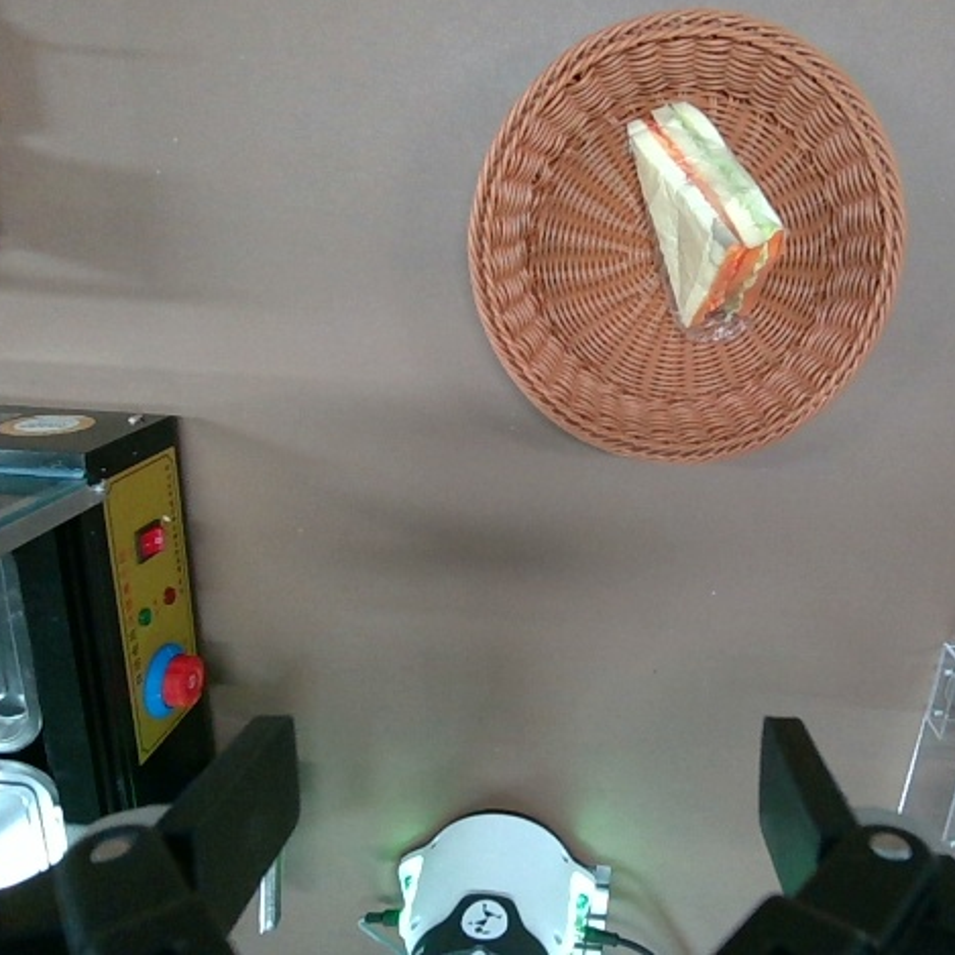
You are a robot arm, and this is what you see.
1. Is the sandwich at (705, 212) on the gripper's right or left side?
right
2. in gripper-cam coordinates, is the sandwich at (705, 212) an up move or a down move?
up
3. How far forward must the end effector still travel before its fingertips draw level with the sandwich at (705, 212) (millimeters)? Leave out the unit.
337
